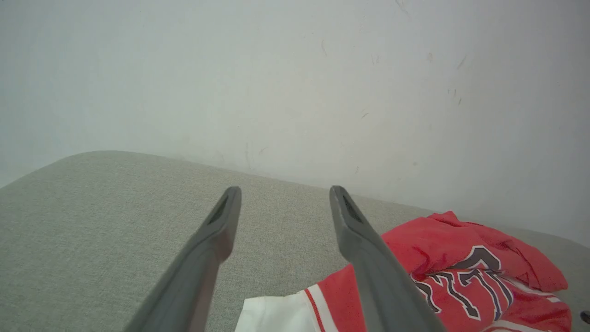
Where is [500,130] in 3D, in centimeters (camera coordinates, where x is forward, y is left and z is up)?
(48.2, -45.3, 6.6)

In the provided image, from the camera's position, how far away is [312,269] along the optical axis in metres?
0.232

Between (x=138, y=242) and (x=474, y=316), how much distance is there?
315 mm

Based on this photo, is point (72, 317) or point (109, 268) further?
point (109, 268)

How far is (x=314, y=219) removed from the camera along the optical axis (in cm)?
31.4

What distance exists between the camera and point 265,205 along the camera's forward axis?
0.323 metres

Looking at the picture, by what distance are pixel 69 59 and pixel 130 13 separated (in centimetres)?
18.1

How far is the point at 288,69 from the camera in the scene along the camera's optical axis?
45.2 centimetres

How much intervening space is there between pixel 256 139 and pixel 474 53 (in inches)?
18.41

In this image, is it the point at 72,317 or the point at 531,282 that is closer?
the point at 72,317

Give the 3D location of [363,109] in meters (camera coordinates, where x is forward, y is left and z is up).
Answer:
(0.479, -0.148, 0.107)

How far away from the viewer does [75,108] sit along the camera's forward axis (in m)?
0.507

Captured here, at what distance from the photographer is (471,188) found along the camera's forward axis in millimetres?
550

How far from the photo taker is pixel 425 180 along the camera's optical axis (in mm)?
548

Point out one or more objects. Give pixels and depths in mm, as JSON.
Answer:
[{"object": "garment", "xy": [460, 272], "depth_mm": 228}]

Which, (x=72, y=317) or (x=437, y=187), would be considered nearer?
(x=72, y=317)

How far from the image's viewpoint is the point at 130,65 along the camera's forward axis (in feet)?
1.511

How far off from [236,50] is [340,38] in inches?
7.88
